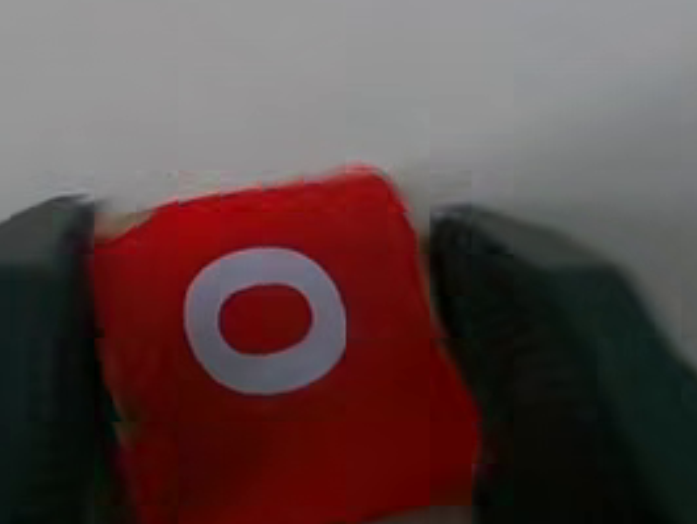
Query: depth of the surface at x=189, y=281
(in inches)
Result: 3.6 inches
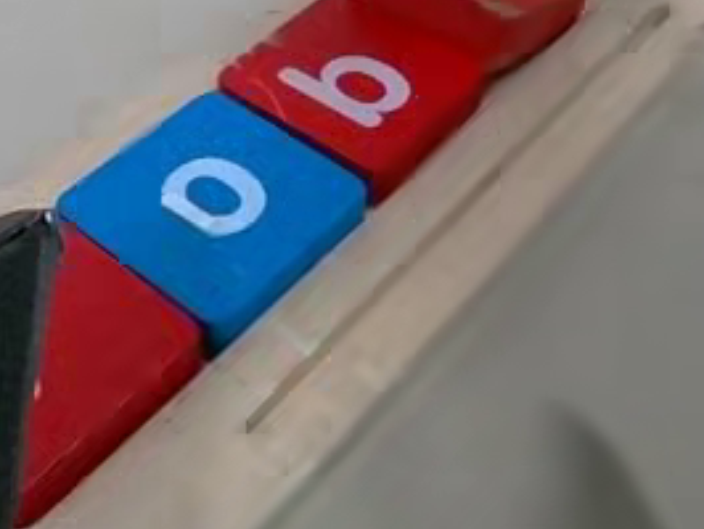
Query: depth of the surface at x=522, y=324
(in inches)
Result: 5.5 inches
